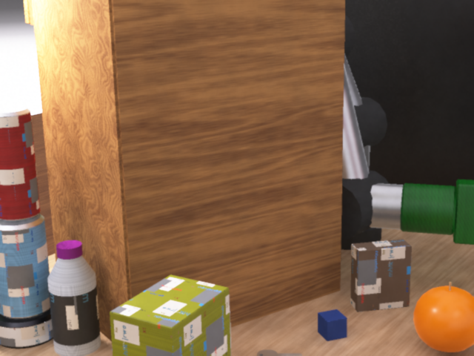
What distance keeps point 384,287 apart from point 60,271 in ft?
1.38

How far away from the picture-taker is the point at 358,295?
1.02m

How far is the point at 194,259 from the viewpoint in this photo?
3.073 ft

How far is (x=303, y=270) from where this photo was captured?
1.04 metres

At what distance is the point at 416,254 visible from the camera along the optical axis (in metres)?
1.22

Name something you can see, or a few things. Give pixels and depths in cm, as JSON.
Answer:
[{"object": "bottle", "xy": [73, 302], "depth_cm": 90.9}, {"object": "can", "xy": [24, 269], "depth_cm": 92.9}]

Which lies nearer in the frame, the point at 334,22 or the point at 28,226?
the point at 28,226

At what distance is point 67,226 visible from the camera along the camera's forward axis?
102.0cm

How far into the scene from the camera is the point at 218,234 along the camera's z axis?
94.9 cm

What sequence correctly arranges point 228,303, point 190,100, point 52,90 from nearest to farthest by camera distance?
point 228,303, point 190,100, point 52,90

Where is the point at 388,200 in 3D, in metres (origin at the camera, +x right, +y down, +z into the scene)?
(0.215, 0.032, 1.096)

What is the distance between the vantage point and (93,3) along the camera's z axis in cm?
83.6

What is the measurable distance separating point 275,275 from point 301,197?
0.355ft

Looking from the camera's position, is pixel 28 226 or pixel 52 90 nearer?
pixel 28 226

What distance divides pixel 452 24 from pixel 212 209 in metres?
0.71

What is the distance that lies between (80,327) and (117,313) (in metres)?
0.24

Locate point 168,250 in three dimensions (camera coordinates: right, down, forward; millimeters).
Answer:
(-81, 85, 912)

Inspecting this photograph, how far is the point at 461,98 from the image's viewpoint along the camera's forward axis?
143.0 cm
